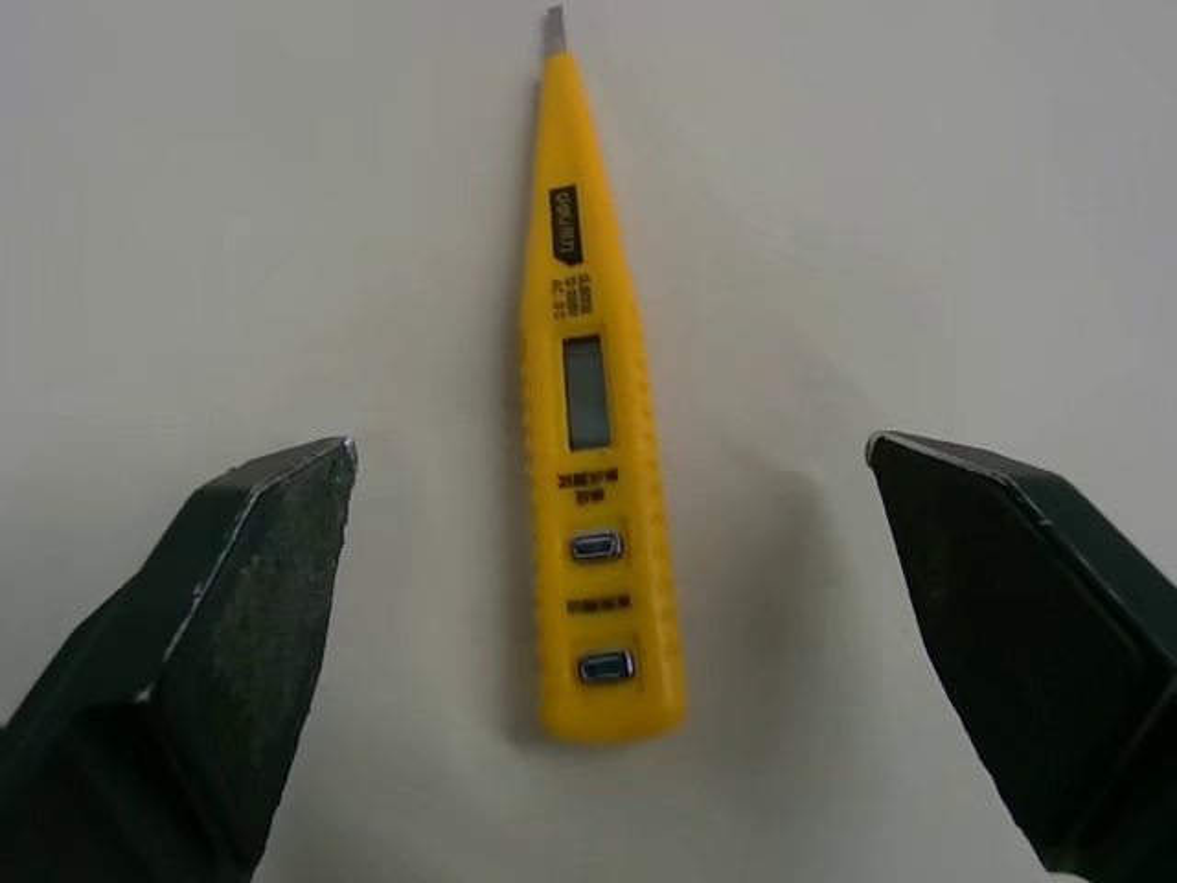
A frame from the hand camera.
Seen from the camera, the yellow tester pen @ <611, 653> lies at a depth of 8.9 cm.
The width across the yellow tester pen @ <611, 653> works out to 1.7 cm.
